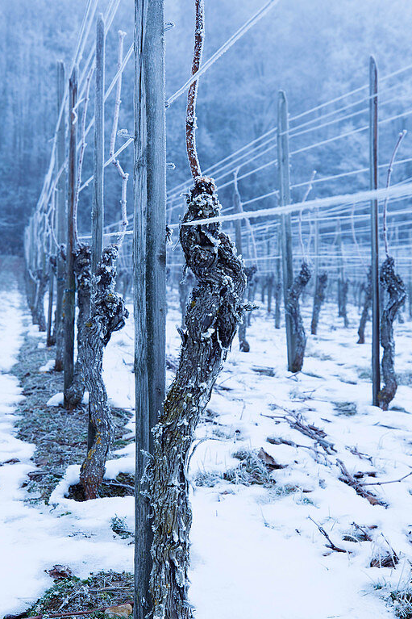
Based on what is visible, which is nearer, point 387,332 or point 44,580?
point 44,580

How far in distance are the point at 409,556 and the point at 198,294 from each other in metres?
1.81

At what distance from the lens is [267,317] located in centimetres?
1793

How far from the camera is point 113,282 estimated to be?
11.0 ft

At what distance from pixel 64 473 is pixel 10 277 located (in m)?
35.1

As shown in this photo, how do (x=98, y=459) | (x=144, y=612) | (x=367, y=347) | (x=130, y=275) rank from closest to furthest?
(x=144, y=612) → (x=98, y=459) → (x=367, y=347) → (x=130, y=275)

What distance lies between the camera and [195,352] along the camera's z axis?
4.34 feet

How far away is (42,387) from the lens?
562 centimetres

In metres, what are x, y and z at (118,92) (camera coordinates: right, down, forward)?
(-0.43, -1.06, 2.40)

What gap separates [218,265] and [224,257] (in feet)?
0.09

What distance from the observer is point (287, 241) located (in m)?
6.72

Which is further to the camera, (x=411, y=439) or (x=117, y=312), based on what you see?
(x=411, y=439)

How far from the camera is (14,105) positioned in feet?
139

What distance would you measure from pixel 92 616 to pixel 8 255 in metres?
42.9

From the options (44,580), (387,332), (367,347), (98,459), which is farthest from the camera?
(367,347)

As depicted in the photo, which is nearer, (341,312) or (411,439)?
(411,439)

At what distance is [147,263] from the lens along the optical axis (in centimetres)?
135

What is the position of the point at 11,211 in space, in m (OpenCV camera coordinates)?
(-16.47, -8.18, 40.14)

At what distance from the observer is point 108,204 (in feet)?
121

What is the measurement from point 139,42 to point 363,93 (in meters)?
49.3

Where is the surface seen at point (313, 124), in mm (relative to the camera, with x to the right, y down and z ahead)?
(8842, -15195, 40803)

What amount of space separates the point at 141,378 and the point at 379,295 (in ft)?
13.6

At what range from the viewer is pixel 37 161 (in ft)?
134
